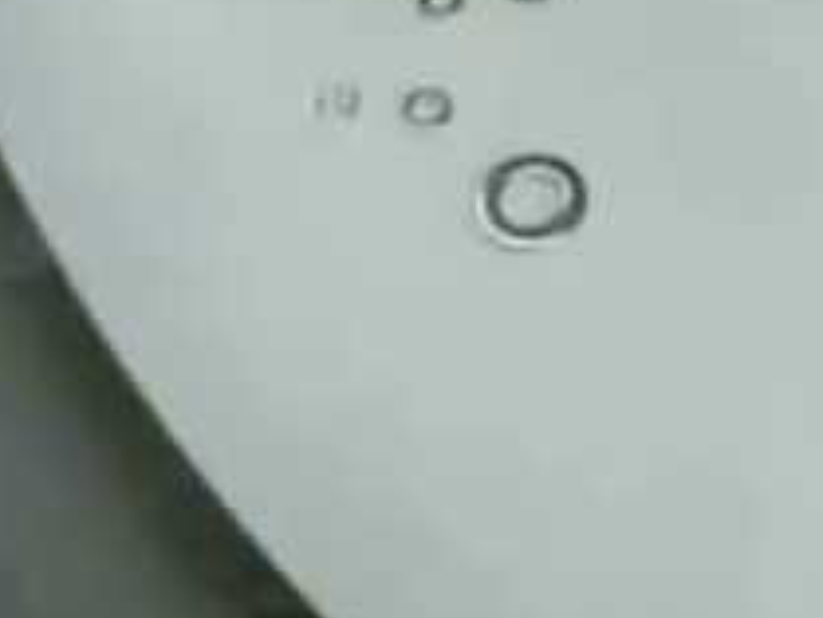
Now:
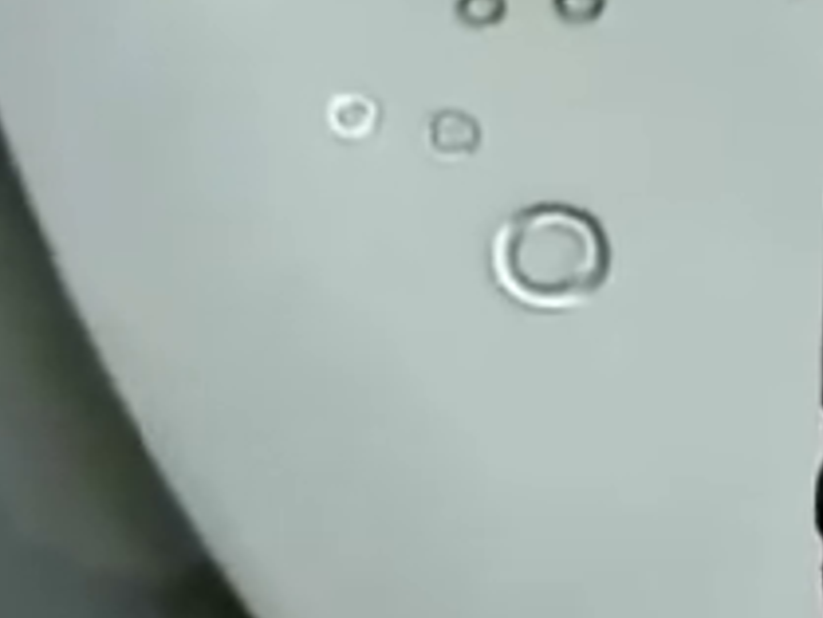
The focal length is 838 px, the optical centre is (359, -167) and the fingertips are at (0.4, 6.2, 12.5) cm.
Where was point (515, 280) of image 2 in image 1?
[497, 227]
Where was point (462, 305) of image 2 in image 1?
[446, 255]
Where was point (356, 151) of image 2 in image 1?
[336, 135]
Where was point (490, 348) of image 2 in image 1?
[476, 291]
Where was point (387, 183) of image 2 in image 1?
[367, 159]
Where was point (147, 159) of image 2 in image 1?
[142, 169]
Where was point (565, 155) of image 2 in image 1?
[534, 114]
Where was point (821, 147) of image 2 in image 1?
[774, 86]
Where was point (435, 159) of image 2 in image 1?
[411, 132]
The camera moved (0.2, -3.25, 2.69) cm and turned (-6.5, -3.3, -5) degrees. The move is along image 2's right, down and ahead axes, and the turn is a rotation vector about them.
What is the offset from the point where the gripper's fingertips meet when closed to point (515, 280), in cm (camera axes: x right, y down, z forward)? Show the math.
In image 1: (497, 227)
Lens distortion: too large to triangulate
Estimated depth ≈ 21.8 cm
Right of the camera ≈ 4.6 cm
Down from the camera ≈ 13.2 cm
Offset = (right, down, depth) - fingertips = (4.6, 13.2, 21.8) - (0.4, 6.2, 12.5) = (4.2, 7.0, 9.3) cm
Between the fingers? no
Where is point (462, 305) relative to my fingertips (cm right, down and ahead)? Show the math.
In image 1: (446, 255)
Lens distortion: too large to triangulate
Estimated depth ≈ 21.5 cm
Right of the camera ≈ 3.0 cm
Down from the camera ≈ 13.7 cm
Offset = (right, down, depth) - fingertips = (3.0, 13.7, 21.5) - (0.4, 6.2, 12.5) = (2.6, 7.5, 9.0) cm
Between the fingers? no
